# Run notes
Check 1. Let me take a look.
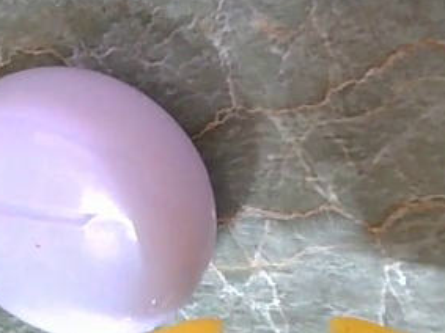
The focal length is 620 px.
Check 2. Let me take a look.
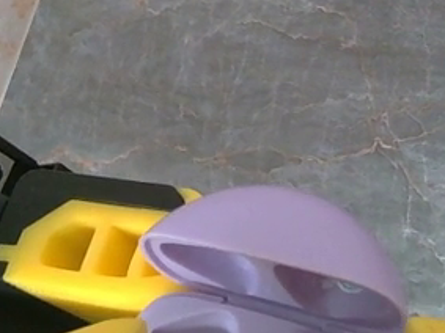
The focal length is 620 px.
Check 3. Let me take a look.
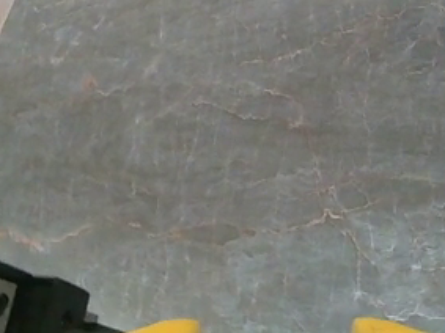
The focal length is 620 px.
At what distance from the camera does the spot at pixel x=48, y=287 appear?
around 185 mm
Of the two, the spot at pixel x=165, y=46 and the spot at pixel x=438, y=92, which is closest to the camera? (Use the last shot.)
the spot at pixel x=438, y=92
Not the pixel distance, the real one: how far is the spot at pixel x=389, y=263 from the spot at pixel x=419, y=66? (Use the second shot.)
around 263 mm
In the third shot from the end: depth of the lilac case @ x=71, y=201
around 94 mm
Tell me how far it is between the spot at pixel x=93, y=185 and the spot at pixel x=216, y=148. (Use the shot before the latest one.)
around 305 mm
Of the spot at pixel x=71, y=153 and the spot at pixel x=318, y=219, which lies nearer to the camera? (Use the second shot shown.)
the spot at pixel x=318, y=219
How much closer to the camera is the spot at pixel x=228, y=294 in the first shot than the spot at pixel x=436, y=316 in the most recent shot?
218 mm
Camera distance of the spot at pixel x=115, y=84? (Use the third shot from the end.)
around 99 mm
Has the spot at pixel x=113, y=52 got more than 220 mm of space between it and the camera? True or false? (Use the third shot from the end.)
false
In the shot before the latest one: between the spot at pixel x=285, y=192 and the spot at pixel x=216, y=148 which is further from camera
the spot at pixel x=216, y=148
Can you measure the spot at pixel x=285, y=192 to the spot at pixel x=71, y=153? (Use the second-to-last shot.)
around 485 mm
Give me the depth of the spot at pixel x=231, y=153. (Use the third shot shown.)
around 447 mm
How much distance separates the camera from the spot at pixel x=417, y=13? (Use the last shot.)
around 381 mm
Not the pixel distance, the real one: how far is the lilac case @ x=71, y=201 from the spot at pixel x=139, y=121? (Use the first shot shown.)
around 15 mm
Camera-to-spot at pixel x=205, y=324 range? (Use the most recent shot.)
around 430 mm
